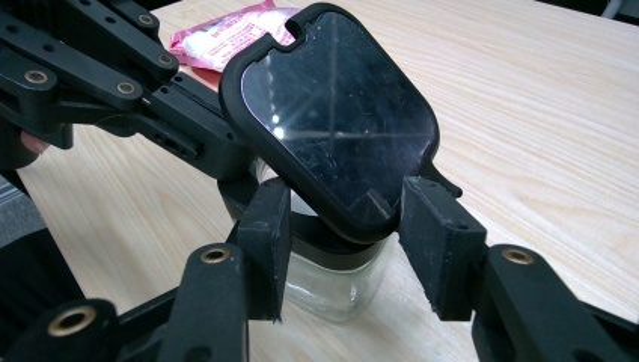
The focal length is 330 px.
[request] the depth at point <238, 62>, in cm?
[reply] It's roughly 9.1 cm from the lens.
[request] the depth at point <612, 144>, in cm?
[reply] It's roughly 26.2 cm from the lens.
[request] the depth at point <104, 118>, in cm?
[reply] It's roughly 10.8 cm from the lens.
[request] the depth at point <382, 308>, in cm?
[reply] It's roughly 18.0 cm from the lens.
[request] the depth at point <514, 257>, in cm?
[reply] It's roughly 6.4 cm from the lens.
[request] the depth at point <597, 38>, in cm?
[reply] It's roughly 37.5 cm from the lens.
